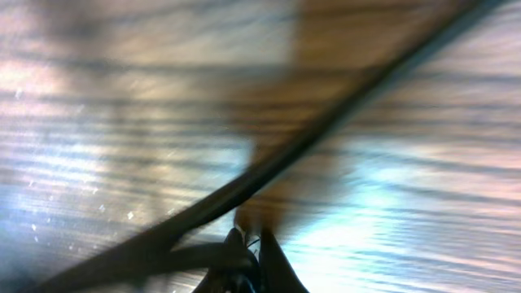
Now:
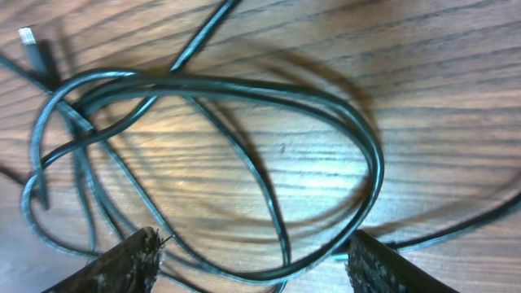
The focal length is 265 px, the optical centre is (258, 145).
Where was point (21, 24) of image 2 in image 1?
out of view
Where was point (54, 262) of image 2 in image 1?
out of view
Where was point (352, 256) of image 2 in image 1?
on the gripper
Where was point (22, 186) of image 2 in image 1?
out of view
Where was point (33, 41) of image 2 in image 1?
out of view
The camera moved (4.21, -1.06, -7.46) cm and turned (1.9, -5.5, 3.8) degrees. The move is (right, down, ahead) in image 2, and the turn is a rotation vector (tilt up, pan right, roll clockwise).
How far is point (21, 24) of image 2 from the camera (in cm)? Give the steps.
Same point in image 1: out of view, so can't triangulate
Depth ≈ 12.7 cm
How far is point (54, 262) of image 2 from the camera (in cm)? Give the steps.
Same point in image 1: out of view, so can't triangulate
Depth ≈ 27.8 cm
